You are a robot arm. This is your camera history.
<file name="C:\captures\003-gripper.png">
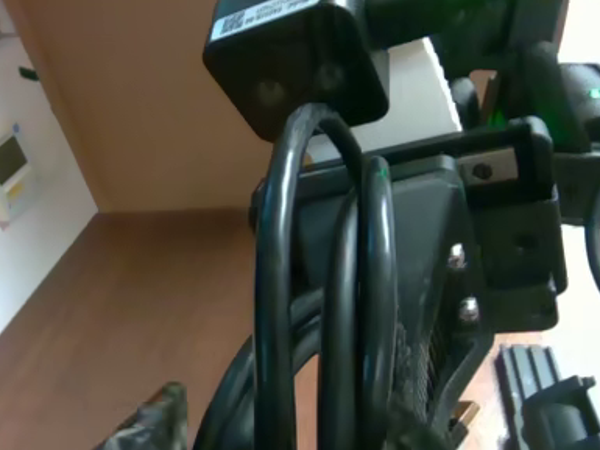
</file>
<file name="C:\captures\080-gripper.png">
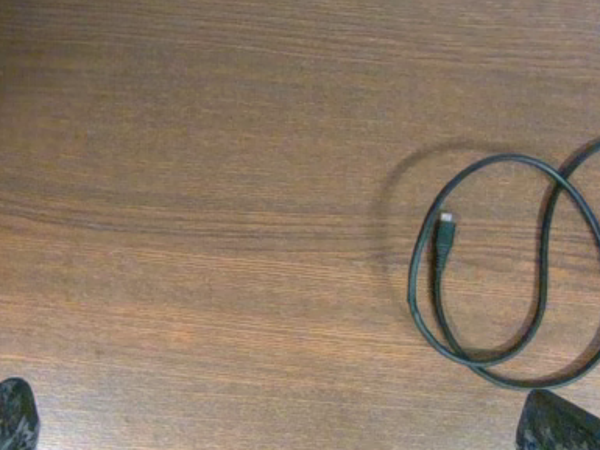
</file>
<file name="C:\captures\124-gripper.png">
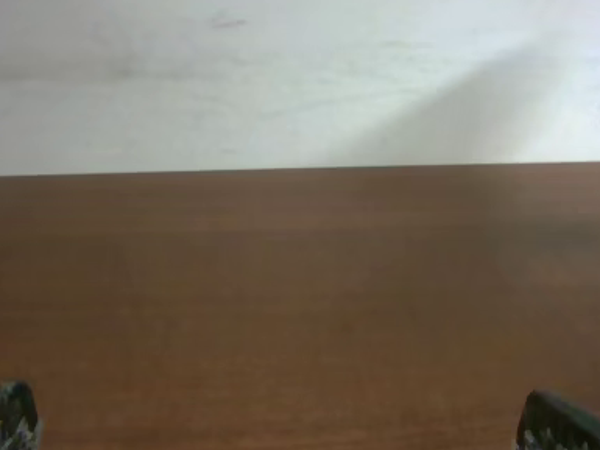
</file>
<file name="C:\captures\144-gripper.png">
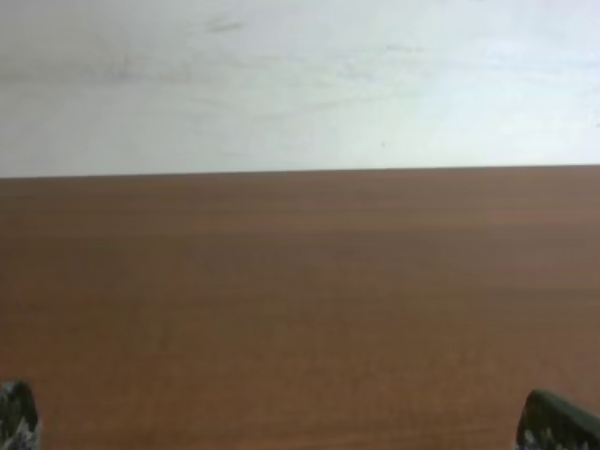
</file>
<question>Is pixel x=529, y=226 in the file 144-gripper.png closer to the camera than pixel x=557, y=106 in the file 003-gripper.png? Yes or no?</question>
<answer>No</answer>
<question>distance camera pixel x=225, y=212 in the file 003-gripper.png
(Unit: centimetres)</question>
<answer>100.2 centimeters</answer>
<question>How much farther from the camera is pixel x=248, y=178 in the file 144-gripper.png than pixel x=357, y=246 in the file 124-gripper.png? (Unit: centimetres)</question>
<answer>14.4 centimeters</answer>
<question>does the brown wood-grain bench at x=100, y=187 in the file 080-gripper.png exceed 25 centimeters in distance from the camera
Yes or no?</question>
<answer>Yes</answer>
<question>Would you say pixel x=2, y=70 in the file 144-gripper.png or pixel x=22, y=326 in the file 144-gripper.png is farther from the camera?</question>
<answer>Pixel x=2, y=70 in the file 144-gripper.png</answer>
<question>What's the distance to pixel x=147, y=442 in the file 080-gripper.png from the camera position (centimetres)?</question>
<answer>37.7 centimeters</answer>
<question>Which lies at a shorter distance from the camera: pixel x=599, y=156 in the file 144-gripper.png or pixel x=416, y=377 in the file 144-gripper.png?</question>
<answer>Pixel x=416, y=377 in the file 144-gripper.png</answer>
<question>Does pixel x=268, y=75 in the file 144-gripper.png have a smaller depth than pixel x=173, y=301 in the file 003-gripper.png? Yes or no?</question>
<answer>Yes</answer>
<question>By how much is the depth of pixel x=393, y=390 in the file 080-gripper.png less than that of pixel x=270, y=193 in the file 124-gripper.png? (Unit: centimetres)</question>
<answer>18.8 centimeters</answer>
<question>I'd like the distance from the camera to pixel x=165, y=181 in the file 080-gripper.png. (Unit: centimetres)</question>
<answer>41.7 centimeters</answer>
